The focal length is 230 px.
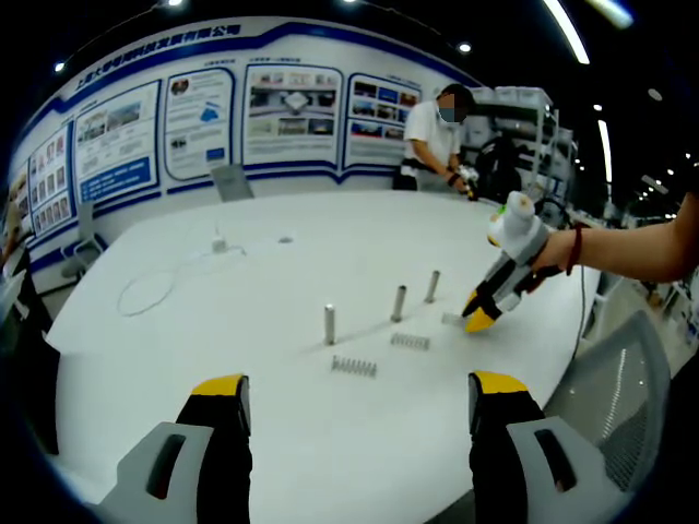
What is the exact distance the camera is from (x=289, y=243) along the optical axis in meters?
0.552

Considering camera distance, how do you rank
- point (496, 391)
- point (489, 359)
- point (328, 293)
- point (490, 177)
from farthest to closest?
point (490, 177), point (328, 293), point (489, 359), point (496, 391)

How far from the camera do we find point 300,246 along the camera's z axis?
547mm

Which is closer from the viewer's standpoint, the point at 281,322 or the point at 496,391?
the point at 496,391

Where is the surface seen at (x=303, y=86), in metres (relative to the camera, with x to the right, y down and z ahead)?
(-0.496, -1.694, 1.643)

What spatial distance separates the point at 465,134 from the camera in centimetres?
221.9

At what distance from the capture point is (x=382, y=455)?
0.163m

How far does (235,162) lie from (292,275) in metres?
1.896

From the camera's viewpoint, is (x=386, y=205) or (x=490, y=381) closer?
(x=490, y=381)

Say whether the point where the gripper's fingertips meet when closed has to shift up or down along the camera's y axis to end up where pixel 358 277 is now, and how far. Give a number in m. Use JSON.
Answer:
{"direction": "up", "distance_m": 0.040}

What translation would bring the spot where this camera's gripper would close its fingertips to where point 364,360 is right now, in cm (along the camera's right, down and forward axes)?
(0.7, 5.6, 15.4)

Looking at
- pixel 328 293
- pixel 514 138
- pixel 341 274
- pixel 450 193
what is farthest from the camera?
pixel 514 138

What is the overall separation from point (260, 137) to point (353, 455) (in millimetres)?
2247

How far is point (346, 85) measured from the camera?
5.910 feet

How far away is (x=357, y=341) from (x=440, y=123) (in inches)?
61.56

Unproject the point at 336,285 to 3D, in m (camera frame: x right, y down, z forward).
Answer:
(-0.034, 0.032, 0.412)

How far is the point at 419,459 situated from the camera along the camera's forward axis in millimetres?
157

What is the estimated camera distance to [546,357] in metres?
0.256

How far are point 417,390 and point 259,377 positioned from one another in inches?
7.18

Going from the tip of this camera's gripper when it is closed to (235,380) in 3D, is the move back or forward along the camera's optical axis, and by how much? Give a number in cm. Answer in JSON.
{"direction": "back", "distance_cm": 3.1}

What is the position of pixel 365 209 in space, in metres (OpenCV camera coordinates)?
(0.036, -0.228, 0.882)

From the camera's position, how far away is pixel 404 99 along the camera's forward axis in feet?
6.962

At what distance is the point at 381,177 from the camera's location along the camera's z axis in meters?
2.522

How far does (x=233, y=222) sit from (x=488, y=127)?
2.856 meters

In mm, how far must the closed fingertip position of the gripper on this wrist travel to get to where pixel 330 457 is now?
126

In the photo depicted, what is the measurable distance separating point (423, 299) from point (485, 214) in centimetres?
93.6

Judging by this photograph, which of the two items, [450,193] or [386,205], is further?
[450,193]
